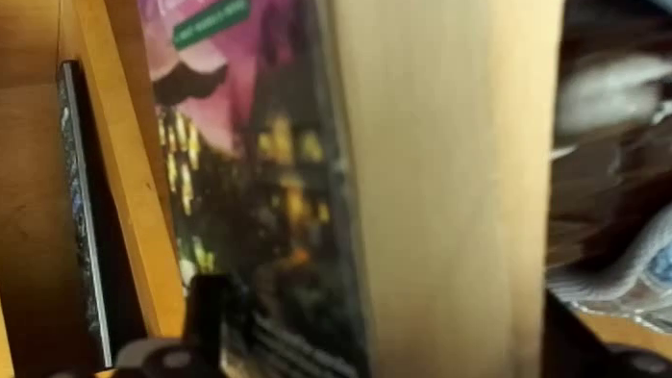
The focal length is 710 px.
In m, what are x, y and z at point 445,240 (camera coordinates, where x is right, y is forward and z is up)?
(0.015, 0.103, -0.007)

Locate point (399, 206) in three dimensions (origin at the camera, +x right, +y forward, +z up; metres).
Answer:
(0.009, 0.101, -0.003)

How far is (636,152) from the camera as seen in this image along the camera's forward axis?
0.163 m

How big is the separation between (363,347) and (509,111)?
3.9cm

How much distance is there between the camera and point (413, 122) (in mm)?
99

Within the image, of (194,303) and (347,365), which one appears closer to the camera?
(347,365)

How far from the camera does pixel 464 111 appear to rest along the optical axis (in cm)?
10.0

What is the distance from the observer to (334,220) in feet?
0.348

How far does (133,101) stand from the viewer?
41.9cm

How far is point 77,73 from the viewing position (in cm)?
42.3

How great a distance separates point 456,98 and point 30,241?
1.480 feet

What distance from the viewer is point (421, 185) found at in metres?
0.101

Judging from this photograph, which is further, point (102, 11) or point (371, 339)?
point (102, 11)

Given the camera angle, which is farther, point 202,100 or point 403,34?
point 202,100

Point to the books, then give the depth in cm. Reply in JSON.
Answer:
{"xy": [427, 138], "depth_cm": 10.0}

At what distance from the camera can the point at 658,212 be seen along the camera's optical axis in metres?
0.171

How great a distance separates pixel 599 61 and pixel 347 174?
0.154 ft

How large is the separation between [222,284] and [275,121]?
0.047 meters
